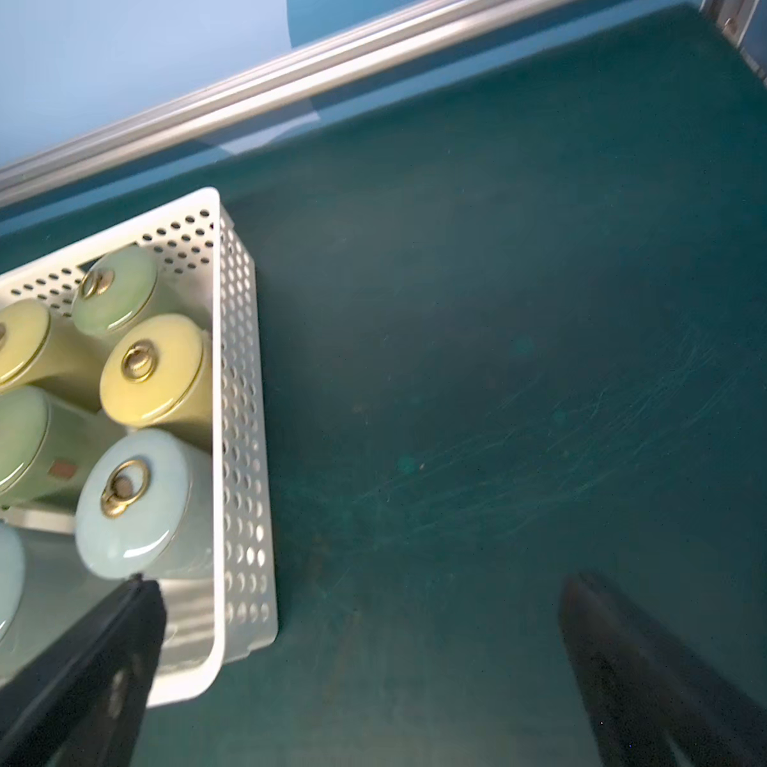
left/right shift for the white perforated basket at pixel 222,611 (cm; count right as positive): -6.9
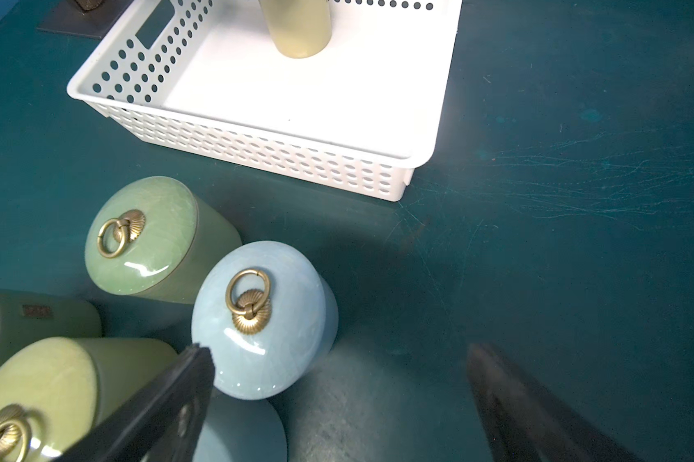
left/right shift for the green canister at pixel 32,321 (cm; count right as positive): -22.2
